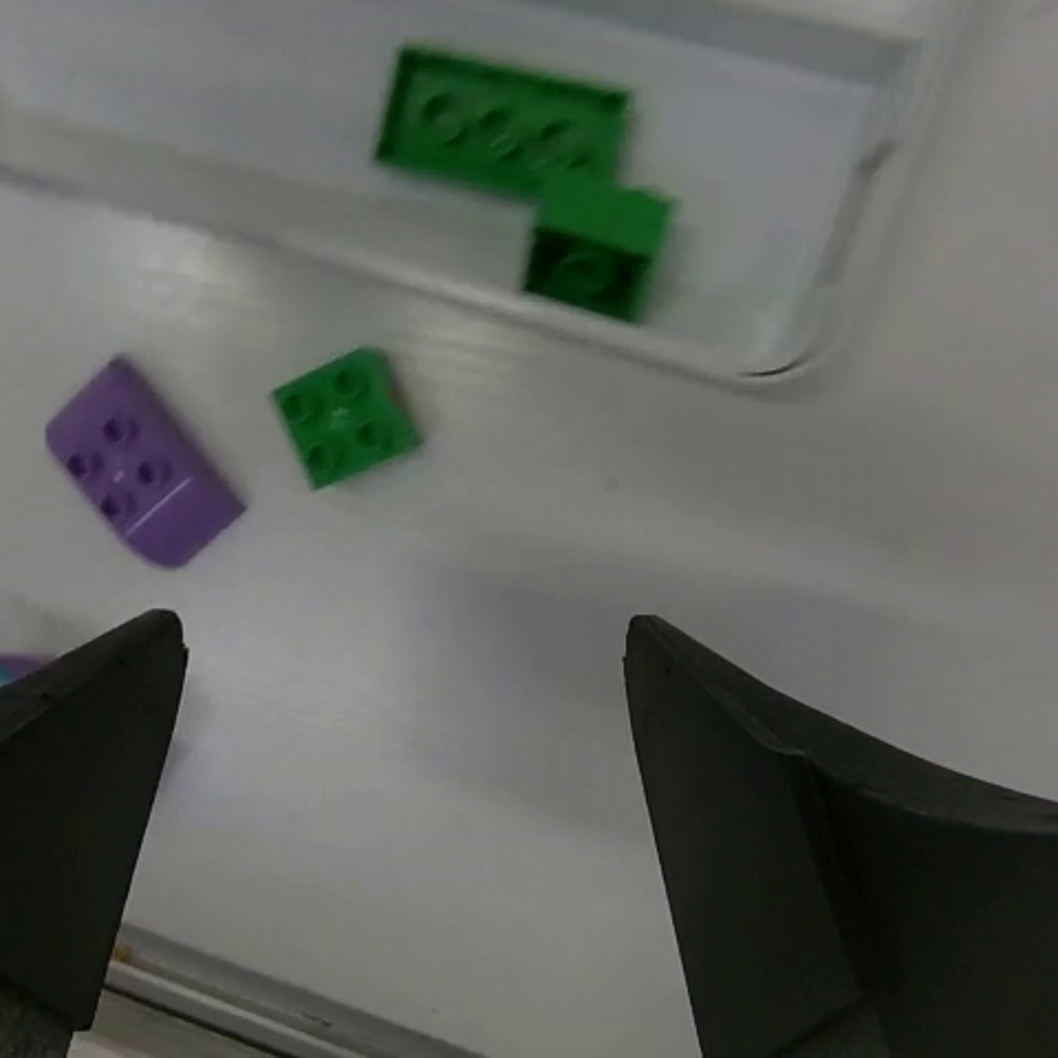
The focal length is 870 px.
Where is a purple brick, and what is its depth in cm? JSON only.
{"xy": [113, 439], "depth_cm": 25.5}
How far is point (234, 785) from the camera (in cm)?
28.8
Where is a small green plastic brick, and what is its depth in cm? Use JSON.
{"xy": [349, 424], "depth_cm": 24.4}
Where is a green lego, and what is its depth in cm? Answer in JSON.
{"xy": [598, 236], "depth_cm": 20.3}
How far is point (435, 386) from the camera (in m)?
0.255
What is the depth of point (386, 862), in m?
0.282
